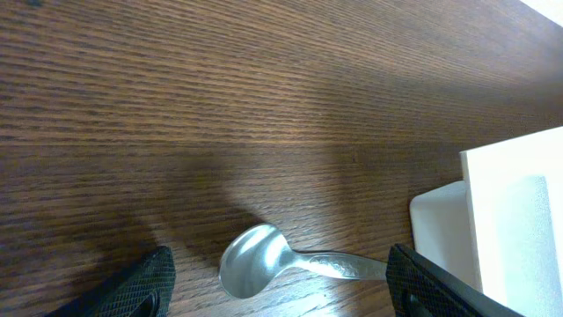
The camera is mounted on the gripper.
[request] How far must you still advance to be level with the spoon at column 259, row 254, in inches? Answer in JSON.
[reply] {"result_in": 0.6}
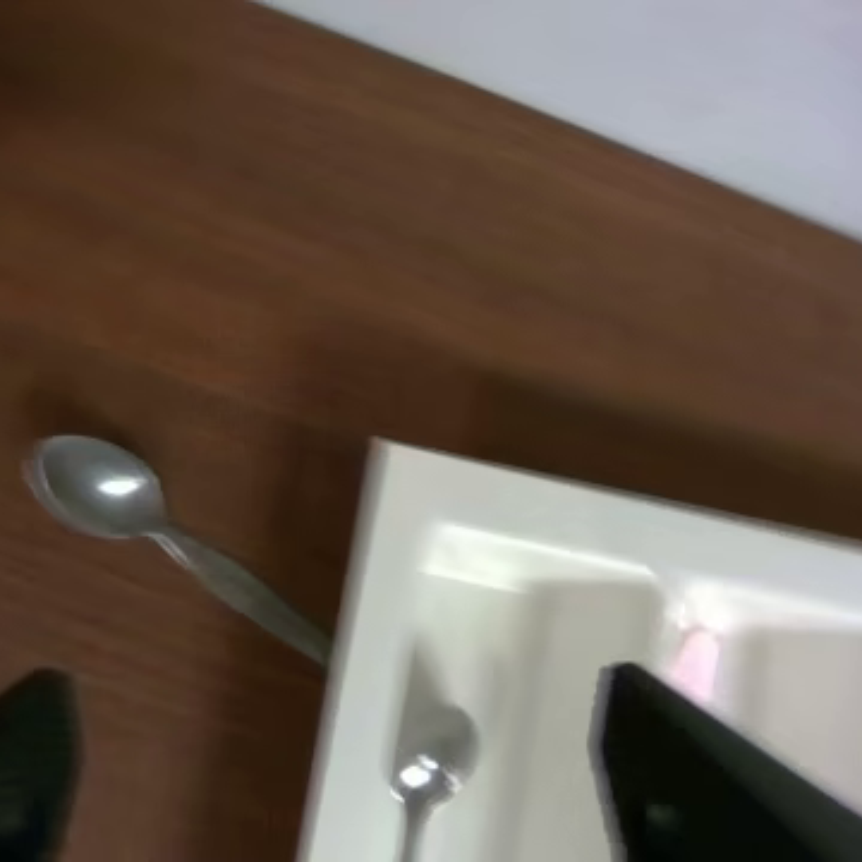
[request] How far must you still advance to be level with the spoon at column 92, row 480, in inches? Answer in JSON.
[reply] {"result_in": 5.9}
